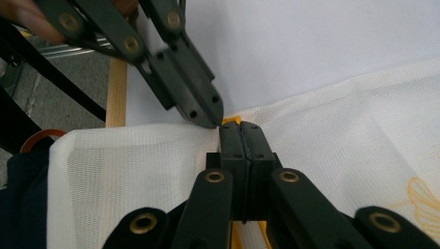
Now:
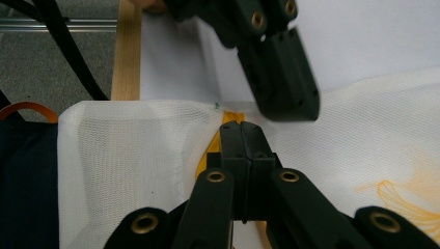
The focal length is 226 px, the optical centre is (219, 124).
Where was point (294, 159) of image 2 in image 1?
hidden
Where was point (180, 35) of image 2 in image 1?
hidden
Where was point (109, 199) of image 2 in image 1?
[97, 231]
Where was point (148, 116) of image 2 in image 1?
[137, 139]
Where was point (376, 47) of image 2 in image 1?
[391, 28]
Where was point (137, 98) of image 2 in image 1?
[127, 120]
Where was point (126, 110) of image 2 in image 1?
[114, 135]
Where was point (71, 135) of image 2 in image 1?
[62, 166]
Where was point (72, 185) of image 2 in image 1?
[63, 218]
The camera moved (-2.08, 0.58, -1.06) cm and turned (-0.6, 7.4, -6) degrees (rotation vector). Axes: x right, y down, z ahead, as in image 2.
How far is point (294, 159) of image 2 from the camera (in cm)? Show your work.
Match in image 1: hidden, so can't triangulate
Estimated depth ≈ 12.2 cm
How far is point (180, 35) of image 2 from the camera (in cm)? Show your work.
Match in image 1: hidden, so can't triangulate
Estimated depth ≈ 15.9 cm
